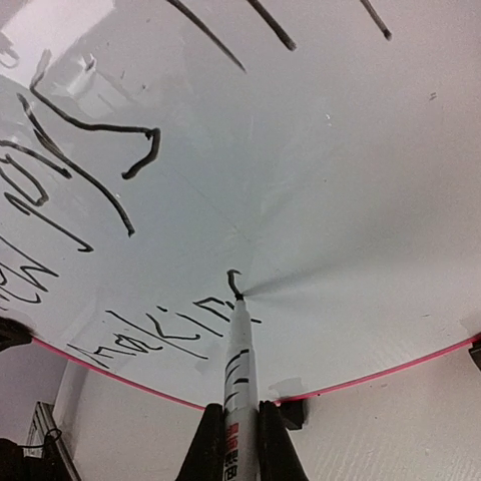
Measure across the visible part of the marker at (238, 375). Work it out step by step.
Real span: about 1.0 cm
Endpoints: (224, 375), (256, 375)
Apparent span = 256 - 224 = 32 px
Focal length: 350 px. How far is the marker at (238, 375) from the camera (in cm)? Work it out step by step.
Distance from the camera = focal length * real span / apparent span = 350 * 1.0 / 32 = 10.9 cm
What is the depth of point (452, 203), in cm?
10.2
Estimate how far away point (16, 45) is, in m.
0.069
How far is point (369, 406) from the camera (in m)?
0.224
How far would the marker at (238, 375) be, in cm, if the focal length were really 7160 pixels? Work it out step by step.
Distance from the camera = focal length * real span / apparent span = 7160 * 1.0 / 32 = 223.8 cm
